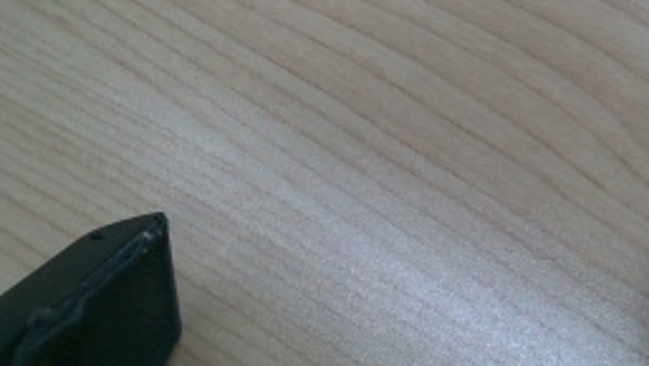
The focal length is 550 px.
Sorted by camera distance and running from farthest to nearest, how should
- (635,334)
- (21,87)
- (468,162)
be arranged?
(21,87) > (468,162) > (635,334)

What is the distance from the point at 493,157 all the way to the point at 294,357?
55 mm

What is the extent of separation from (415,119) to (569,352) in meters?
0.06

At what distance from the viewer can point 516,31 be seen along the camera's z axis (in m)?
0.12

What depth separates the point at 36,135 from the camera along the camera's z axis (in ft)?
0.41

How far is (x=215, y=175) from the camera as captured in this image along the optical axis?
0.12 meters

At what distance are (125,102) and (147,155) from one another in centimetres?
1.6

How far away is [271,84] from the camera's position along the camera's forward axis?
12.5cm

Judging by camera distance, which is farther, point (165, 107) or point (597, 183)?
point (165, 107)

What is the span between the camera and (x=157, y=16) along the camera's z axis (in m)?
0.14

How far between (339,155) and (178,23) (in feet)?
0.18

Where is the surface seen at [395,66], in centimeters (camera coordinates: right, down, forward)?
(1.6, -2.6, 12.4)

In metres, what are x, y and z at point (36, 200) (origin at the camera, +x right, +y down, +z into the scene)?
(-0.057, 0.004, 0.118)

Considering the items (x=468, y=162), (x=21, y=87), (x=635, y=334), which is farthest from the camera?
(x=21, y=87)

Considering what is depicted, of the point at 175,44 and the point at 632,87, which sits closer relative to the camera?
the point at 632,87

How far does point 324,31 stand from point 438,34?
0.087ft

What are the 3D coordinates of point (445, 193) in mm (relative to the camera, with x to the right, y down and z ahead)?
(24, 2, 108)

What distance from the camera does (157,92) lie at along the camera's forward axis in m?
0.13

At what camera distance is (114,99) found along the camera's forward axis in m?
0.13

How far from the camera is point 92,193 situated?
117 millimetres

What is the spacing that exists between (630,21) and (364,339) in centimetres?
9.6

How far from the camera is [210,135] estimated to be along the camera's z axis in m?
0.12
